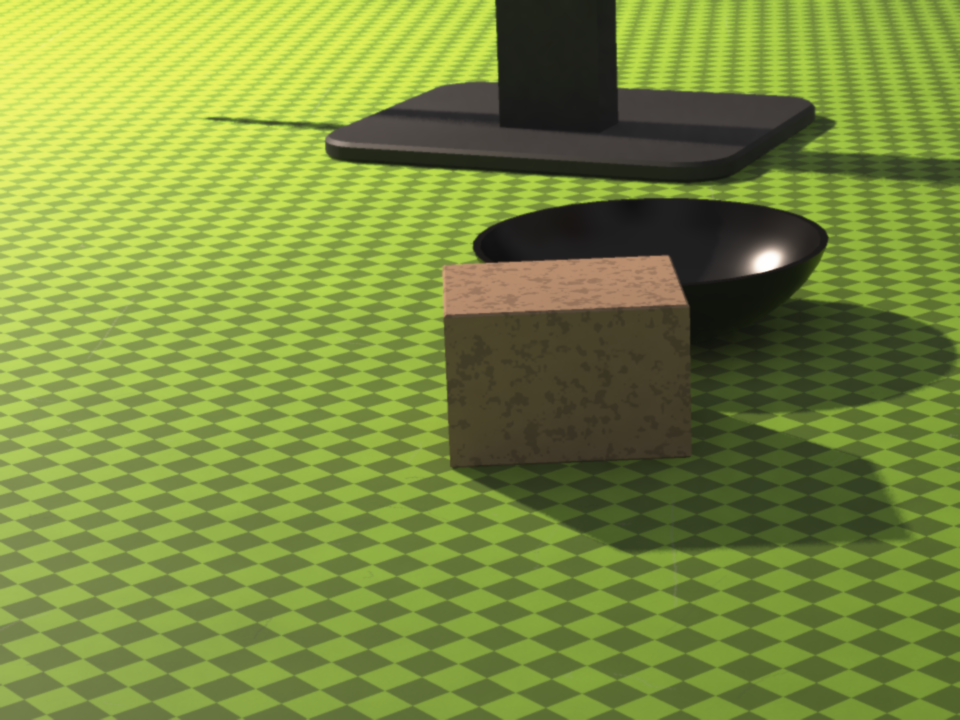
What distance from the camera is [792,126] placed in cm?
119.4

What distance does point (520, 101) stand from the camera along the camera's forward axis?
3.914 feet

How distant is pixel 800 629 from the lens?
61.8 cm

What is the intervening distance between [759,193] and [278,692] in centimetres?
54.7

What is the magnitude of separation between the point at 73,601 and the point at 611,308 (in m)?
0.19

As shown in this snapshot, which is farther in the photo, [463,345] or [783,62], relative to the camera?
[783,62]

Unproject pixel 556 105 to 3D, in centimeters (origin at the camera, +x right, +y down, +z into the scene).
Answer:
(3.8, -12.8, 118.5)

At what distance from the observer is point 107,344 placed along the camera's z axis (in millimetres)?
893

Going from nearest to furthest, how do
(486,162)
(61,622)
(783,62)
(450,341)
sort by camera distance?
1. (61,622)
2. (450,341)
3. (486,162)
4. (783,62)

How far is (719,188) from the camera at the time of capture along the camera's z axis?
1.10 meters

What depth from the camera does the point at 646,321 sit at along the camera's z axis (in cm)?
73.3

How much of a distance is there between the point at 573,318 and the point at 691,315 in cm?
10.7

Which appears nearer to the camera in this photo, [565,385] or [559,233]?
[565,385]

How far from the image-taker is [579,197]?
109.2cm

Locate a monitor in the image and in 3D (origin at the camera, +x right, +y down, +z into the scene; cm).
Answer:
(571, 112), at (4.6, -12.4, 118.3)

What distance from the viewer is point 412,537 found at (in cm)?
69.1

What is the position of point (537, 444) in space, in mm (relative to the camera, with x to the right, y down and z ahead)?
(18, 27, 744)

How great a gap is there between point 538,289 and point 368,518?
0.327ft
